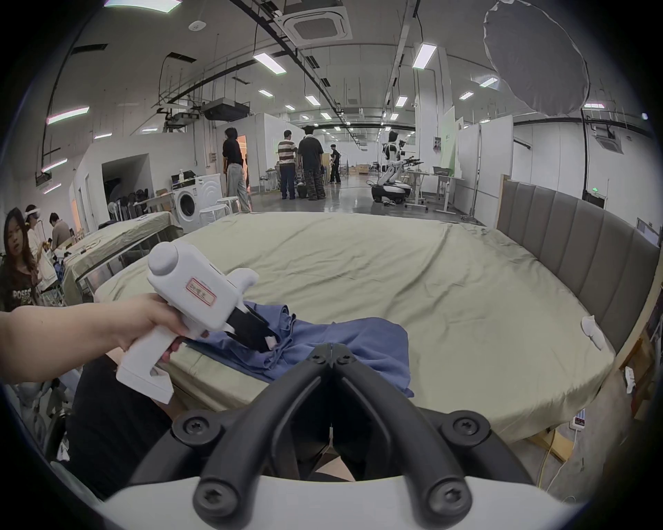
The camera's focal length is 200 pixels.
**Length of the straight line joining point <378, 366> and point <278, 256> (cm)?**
53.3 cm.

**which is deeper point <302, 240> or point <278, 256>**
Point <302, 240>.

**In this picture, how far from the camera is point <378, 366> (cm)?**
22.1 cm.

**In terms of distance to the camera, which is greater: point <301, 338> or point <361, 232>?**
Point <361, 232>.

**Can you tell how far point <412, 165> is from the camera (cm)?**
393.4 cm.

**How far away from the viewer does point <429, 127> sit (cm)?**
455.2 cm.

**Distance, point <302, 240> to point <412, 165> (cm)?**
431.5 cm.

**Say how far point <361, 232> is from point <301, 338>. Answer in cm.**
65.7 cm.

